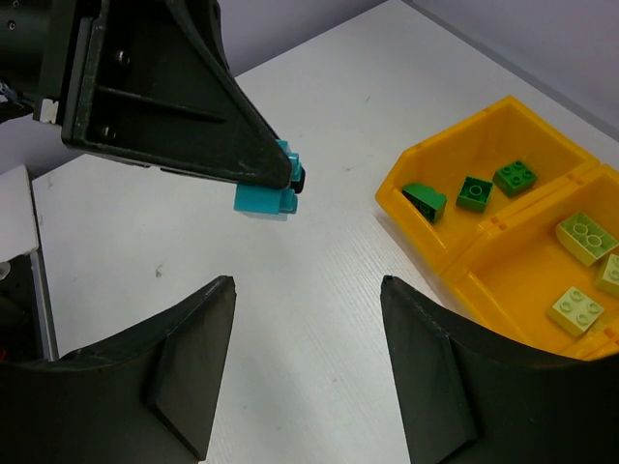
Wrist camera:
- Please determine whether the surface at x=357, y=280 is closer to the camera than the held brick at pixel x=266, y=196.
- No.
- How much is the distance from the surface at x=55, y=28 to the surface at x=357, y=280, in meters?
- ~0.340 m.
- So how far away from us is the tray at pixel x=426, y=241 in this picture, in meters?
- ~0.387 m.
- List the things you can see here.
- A black gripper, a teal-blue brick, yellow-orange bins, dark green bricks, pale yellow-green bricks, a pale tabletop and two dark fingers in the foreground.
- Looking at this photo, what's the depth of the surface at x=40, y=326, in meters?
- ~0.454 m.
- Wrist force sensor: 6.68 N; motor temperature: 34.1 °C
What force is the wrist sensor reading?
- The wrist force sensor reads 6.68 N.
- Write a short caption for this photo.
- Toy bricks in yellow-orange bins beside a gripper holding a blue brick.
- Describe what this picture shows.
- A black gripper holds a teal-blue toy brick over a pale table, with yellow-orange bins of green and pale yellow-green bricks to the right and two dark gripper fingers in the foreground.
